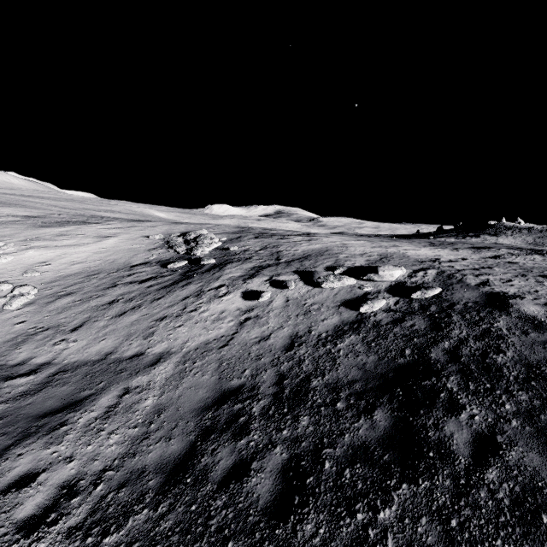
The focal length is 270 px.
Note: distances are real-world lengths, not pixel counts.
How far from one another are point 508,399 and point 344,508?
387 centimetres

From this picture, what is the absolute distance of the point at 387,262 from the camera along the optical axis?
45.5ft

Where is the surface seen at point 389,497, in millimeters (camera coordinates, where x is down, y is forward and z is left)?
(3422, 4172, -1767)

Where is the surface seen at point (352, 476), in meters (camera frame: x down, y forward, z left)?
(3.38, 4.55, -1.32)

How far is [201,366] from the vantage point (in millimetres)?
8109

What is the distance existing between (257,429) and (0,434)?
6.15 meters

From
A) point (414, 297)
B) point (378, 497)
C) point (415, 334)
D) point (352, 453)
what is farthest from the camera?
point (414, 297)

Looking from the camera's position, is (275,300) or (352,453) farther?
(275,300)

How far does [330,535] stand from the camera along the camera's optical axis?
3.88 metres

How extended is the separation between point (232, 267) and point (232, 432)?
9.26 m

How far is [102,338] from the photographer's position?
33.6 feet

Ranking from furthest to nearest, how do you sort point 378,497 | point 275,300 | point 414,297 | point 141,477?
point 275,300 → point 414,297 → point 141,477 → point 378,497

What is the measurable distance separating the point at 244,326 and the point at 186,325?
227 centimetres

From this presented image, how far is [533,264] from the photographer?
1552 cm

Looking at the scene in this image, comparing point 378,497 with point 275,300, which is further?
point 275,300

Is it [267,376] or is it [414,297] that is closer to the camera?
[267,376]

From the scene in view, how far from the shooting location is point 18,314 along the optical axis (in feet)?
40.8

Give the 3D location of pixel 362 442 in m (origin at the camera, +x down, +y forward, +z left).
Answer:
(3.13, 5.07, -1.66)

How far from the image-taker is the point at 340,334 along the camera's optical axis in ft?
27.5

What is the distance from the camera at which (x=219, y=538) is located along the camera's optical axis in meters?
4.11

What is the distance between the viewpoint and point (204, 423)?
615cm

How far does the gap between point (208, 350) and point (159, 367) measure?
4.90 ft

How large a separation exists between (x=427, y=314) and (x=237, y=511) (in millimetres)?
7353
